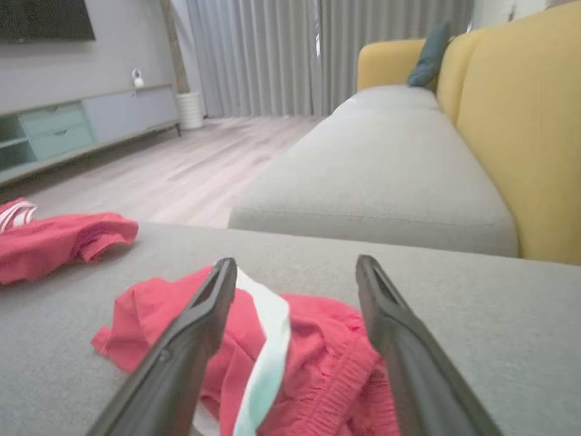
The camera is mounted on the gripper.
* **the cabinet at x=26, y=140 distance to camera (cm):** 183.1
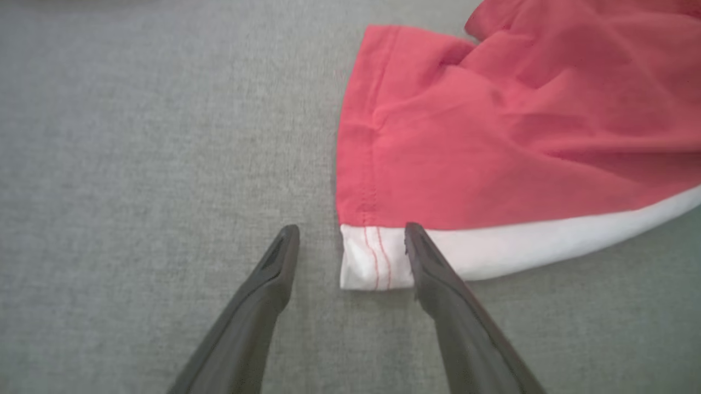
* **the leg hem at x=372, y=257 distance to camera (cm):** 10.5
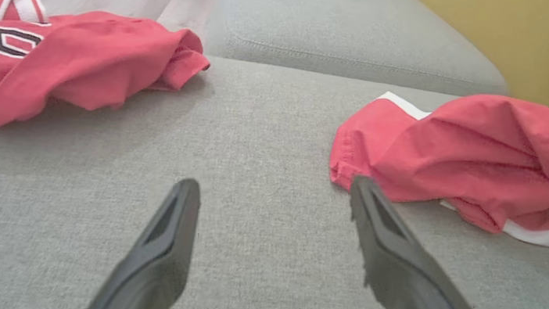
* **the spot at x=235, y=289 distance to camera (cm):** 19.9
